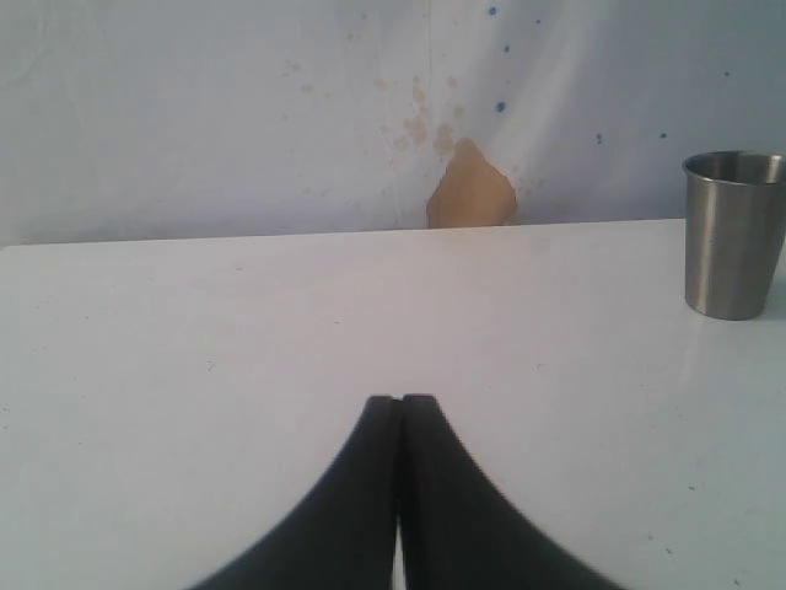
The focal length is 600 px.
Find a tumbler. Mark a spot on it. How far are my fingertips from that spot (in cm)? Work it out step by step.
Where the fingertips would meet: pixel (399, 429), depth: about 12.0 cm
Tumbler: pixel (732, 232), depth: about 46.4 cm
Forward = object depth - fingertip depth = 46.4 - 12.0 = 34.4 cm
Right of the fingertips: about 25.7 cm
Down from the fingertips: about -5.9 cm
Straight-line distance = sqrt(forward^2 + right^2 + down^2) = sqrt(34.4^2 + 25.7^2 + (-5.9)^2) = 43.3 cm
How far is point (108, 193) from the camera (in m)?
0.778
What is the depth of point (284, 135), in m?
0.732
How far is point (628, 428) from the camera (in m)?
0.388
